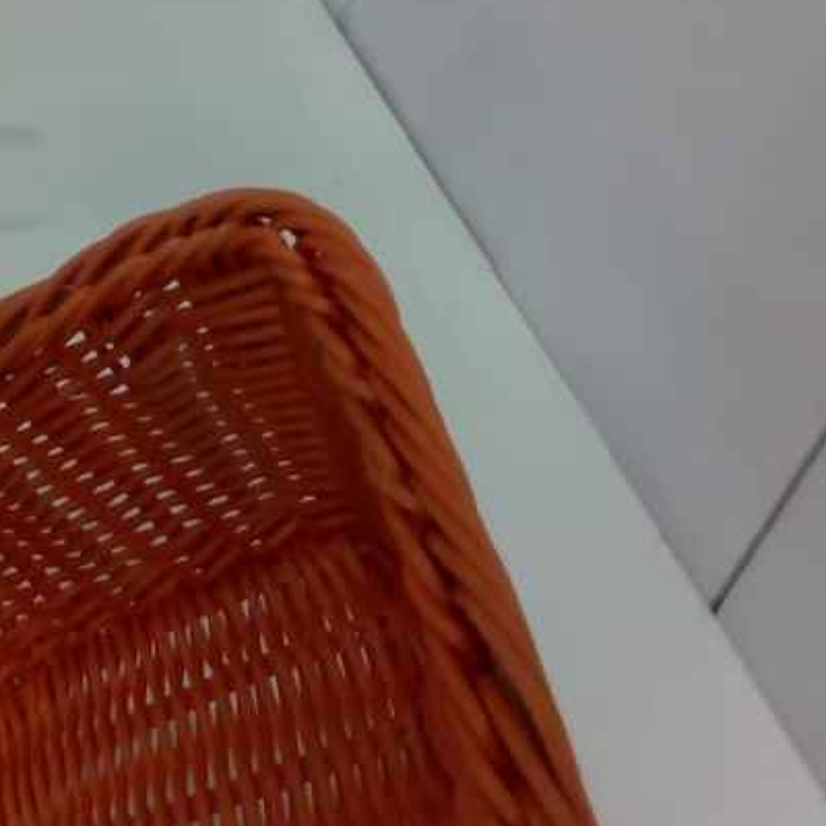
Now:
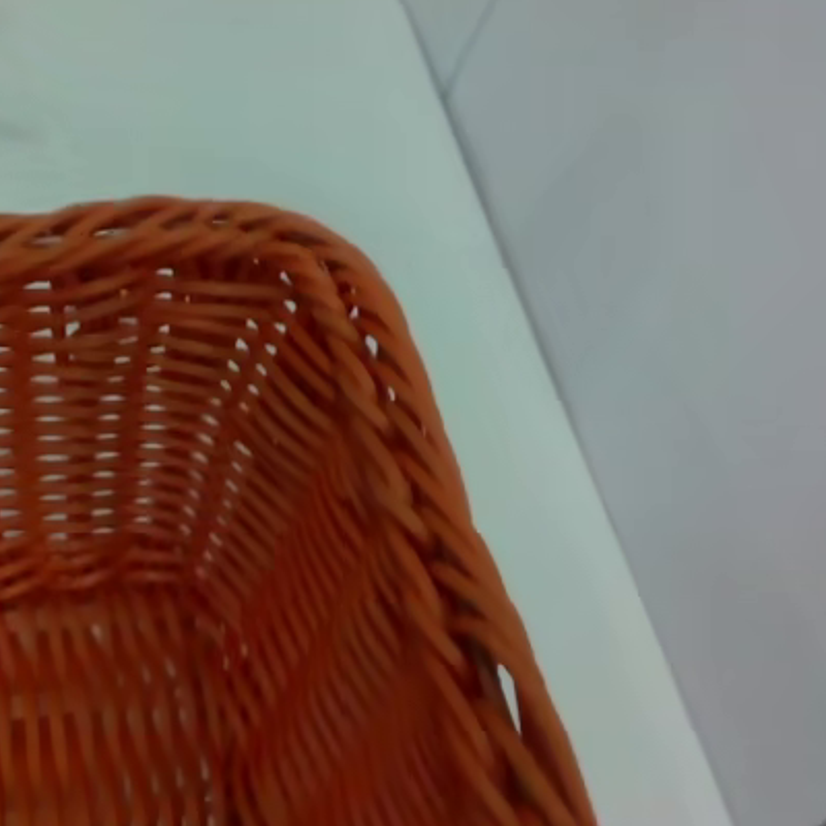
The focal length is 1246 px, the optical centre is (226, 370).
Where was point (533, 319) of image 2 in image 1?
[456, 200]
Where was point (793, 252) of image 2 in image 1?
[624, 106]
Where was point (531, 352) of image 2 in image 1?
[460, 228]
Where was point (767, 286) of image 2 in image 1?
[612, 136]
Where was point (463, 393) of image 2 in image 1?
[410, 277]
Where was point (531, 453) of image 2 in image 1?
[475, 311]
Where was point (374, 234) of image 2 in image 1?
[309, 164]
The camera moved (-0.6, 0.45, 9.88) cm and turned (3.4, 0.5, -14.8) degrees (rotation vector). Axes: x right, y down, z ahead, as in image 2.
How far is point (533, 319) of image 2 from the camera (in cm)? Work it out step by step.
In image 1: (456, 200)
Lens distortion: small
With the camera's turn undone = (456, 200) rotated by (-3.4, -0.5, 14.8) degrees = (470, 337)
Parallax in x = 470 - 533 = -63 px
Pixels from centre = 470 - 226 = 244 px
Depth = (focal length × move right - pixels from centre × move ahead) / parallax = (1246 × (-0.6) - 244 × 9.88) / (-63) = (-747.6 - 2410.72) / (-63) = -3158.32 / (-63) = 50.1 cm
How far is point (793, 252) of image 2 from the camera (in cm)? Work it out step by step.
In image 1: (624, 106)
Lens distortion: small
With the camera's turn undone = (624, 106) rotated by (-3.4, -0.5, 14.8) degrees = (653, 290)
Parallax in x = 653 - 793 = -140 px
Pixels from centre = 653 - 226 = 427 px
Depth = (focal length × move right - pixels from centre × move ahead) / parallax = (1246 × (-0.6) - 427 × 9.88) / (-140) = (-747.6 - 4218.76) / (-140) = -4966.36 / (-140) = 35.5 cm
